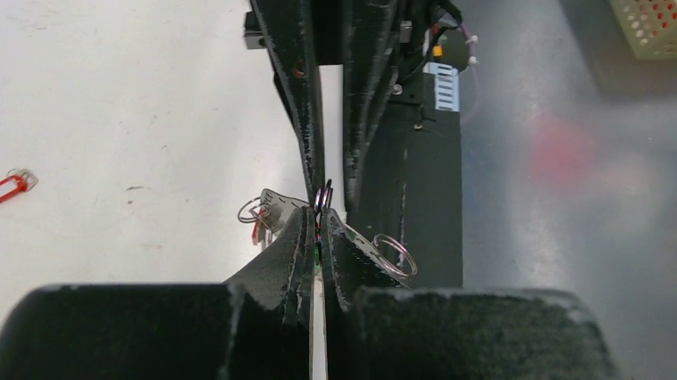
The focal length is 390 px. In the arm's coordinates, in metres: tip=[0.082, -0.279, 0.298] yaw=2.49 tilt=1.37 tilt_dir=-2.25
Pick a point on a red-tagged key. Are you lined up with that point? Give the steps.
Red-tagged key: pixel (19, 183)
Where the gripper would land if it went straight down: (297, 315)
Error right in the picture ≈ -0.301 m
Error up in the picture ≈ 0.126 m
Picture right, in the arm's axes = (cos(yaw), sin(yaw)) = (cos(2.49), sin(2.49)) = (-0.795, 0.606)
Picture up, in the arm's axes = (-sin(yaw), cos(yaw)) = (-0.606, -0.795)
Move = error right × picture right + error up × picture up = -0.301 × (-0.795, 0.606) + 0.126 × (-0.606, -0.795) = (0.163, -0.283) m
Target = tip + move = (0.082, -0.279) + (0.163, -0.283) = (0.245, -0.562) m
Distance to move = √(0.163² + (-0.283)²) = 0.327 m
Lined up (within 0.02 m)? 0.327 ≥ 0.02, so no
